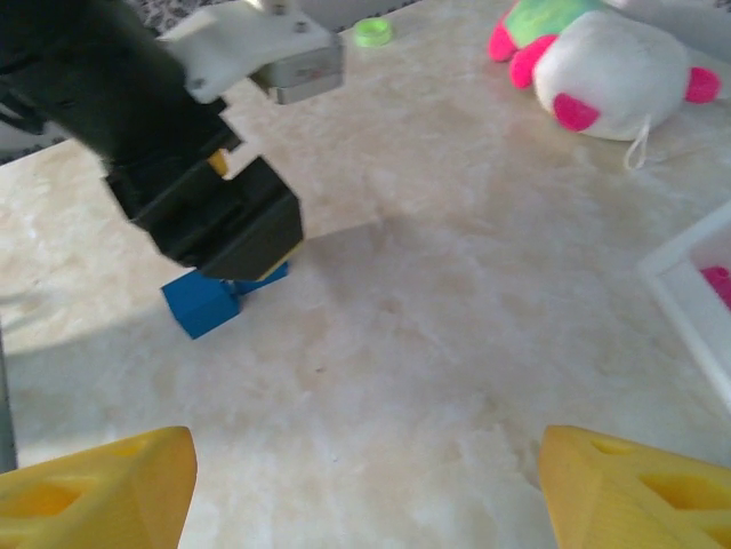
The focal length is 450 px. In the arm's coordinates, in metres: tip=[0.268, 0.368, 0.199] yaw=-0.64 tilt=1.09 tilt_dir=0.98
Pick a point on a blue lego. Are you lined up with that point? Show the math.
Blue lego: pixel (200, 307)
Going straight down, the gripper lands at: (398, 547)
Gap right in the image ≈ -0.128 m
Gap up in the image ≈ 0.139 m
Image right, in the arm's axes = (cos(yaw), sin(yaw)) = (cos(-0.64), sin(-0.64)) = (0.802, -0.597)
Image up, in the arm's axes = (-sin(yaw), cos(yaw)) = (0.597, 0.802)
Move = gap right × image right + gap up × image up = -0.128 × (0.802, -0.597) + 0.139 × (0.597, 0.802) = (-0.020, 0.188) m
Target = tip + move = (0.268, 0.368) + (-0.020, 0.188) = (0.248, 0.556) m
Length of the move = √((-0.020)² + 0.188²) = 0.189 m
Lined up (within 0.02 m)? 0.189 ≥ 0.02, so no
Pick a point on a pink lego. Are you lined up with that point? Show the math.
Pink lego: pixel (719, 285)
Going straight down, the gripper lands at: (398, 547)
Gap right in the image ≈ 0.216 m
Gap up in the image ≈ 0.142 m
Image right, in the arm's axes = (cos(yaw), sin(yaw)) = (cos(-0.64), sin(-0.64)) = (0.802, -0.597)
Image up, in the arm's axes = (-sin(yaw), cos(yaw)) = (0.597, 0.802)
Move = gap right × image right + gap up × image up = 0.216 × (0.802, -0.597) + 0.142 × (0.597, 0.802) = (0.258, -0.015) m
Target = tip + move = (0.268, 0.368) + (0.258, -0.015) = (0.526, 0.353) m
Length of the move = √(0.258² + (-0.015)²) = 0.258 m
Lined up (within 0.02 m)? 0.258 ≥ 0.02, so no
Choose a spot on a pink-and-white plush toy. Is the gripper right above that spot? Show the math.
Pink-and-white plush toy: pixel (611, 74)
Going straight down, the gripper lands at: (398, 547)
Gap right in the image ≈ 0.182 m
Gap up in the image ≈ 0.308 m
Image right, in the arm's axes = (cos(yaw), sin(yaw)) = (cos(-0.64), sin(-0.64)) = (0.802, -0.597)
Image up, in the arm's axes = (-sin(yaw), cos(yaw)) = (0.597, 0.802)
Move = gap right × image right + gap up × image up = 0.182 × (0.802, -0.597) + 0.308 × (0.597, 0.802) = (0.330, 0.138) m
Target = tip + move = (0.268, 0.368) + (0.330, 0.138) = (0.598, 0.506) m
Length of the move = √(0.330² + 0.138²) = 0.358 m
Lined up (within 0.02 m)? 0.358 ≥ 0.02, so no
